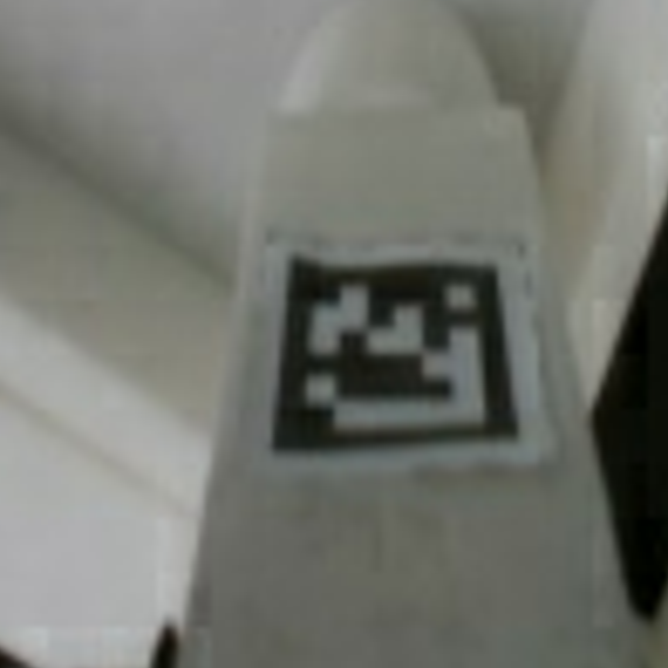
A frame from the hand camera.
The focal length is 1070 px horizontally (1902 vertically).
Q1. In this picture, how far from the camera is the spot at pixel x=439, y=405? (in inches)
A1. 3.2

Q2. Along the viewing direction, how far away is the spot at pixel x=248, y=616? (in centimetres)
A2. 7.0

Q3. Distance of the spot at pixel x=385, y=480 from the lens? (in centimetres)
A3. 7.7

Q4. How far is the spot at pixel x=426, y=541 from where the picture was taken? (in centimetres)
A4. 7.3

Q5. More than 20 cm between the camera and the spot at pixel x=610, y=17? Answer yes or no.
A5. No

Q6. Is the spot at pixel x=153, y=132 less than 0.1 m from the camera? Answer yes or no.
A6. No

